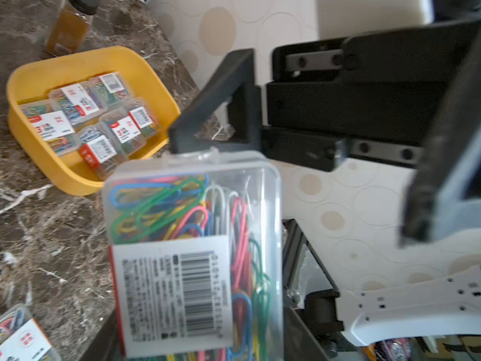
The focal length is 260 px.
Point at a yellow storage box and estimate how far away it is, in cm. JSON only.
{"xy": [43, 75], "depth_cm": 33.6}
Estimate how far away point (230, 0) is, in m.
0.63
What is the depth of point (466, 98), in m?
0.07
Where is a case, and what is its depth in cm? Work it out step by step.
Position in the image: (194, 207)
Endpoints: (115, 285), (280, 265)
Span in the image = sqrt((280 - 115)**2 + (285 - 265)**2) = 166 px
Real span ~ 4.5 cm
Depth = focal length * real span / span in the image = 260 * 4.5 / 166 = 7.0 cm
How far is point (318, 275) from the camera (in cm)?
73.6
